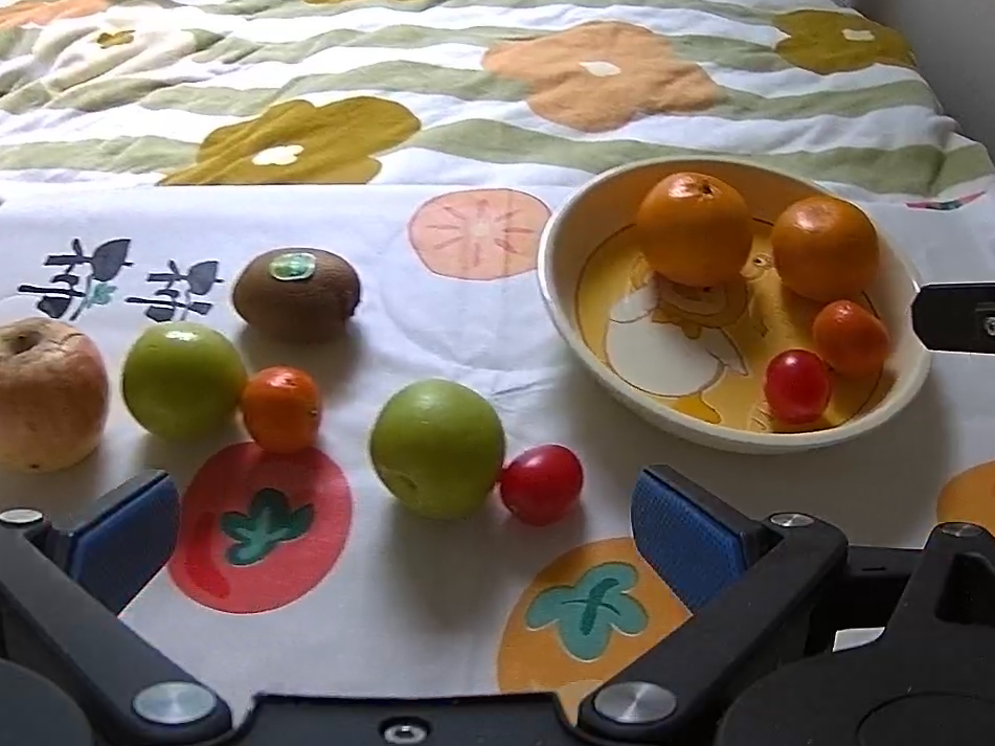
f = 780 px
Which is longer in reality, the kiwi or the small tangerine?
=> the kiwi
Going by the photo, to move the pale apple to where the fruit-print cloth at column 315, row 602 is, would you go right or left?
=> right
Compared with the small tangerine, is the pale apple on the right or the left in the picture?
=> left
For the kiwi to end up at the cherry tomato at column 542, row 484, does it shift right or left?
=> right
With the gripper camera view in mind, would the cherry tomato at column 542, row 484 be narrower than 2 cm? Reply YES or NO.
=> NO
